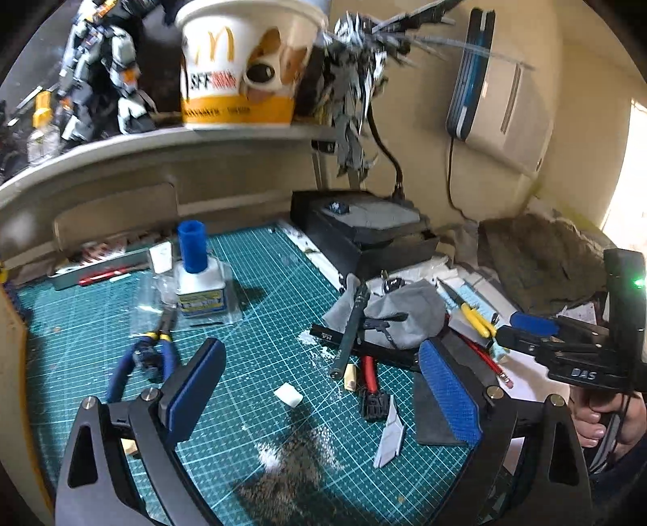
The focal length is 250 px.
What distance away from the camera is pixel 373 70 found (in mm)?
203

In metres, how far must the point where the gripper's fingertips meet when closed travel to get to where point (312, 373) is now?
0.06

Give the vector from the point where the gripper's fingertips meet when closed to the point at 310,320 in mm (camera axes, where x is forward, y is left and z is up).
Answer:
(91, 11, -9)

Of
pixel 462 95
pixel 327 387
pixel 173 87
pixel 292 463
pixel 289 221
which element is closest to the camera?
pixel 292 463

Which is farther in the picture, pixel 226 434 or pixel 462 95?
pixel 462 95

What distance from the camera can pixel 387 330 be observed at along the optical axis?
0.653 feet

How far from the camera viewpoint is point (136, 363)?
13.3 centimetres

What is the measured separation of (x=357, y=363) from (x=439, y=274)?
19.2 centimetres

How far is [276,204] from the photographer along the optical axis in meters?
0.38

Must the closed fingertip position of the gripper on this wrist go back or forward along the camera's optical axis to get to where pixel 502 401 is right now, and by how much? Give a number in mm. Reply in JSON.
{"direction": "back", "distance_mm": 73}

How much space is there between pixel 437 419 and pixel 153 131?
14.64 inches

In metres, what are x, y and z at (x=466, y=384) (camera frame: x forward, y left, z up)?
(0.070, -0.050, -0.039)

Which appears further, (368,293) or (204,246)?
(368,293)

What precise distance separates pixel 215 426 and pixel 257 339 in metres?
0.08

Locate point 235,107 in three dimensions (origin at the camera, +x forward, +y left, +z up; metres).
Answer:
(0.185, 0.081, 0.152)

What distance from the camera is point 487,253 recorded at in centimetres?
64.1

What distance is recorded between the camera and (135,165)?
0.24 meters

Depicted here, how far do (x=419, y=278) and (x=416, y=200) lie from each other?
1.880 ft

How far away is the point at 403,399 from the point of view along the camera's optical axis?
0.17 meters

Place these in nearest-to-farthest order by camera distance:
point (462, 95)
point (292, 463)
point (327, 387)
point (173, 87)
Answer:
point (292, 463), point (327, 387), point (173, 87), point (462, 95)

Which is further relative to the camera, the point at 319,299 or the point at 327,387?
the point at 319,299

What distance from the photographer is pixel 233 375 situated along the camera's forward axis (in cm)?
16.3

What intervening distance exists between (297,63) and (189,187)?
21.6 centimetres

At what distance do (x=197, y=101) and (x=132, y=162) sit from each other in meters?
0.14

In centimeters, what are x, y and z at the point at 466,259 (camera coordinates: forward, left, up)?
(69.9, -45.3, 3.6)

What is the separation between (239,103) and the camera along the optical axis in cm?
18.4

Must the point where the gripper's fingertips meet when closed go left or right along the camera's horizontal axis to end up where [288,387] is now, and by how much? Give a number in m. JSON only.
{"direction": "left", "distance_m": 0.025}
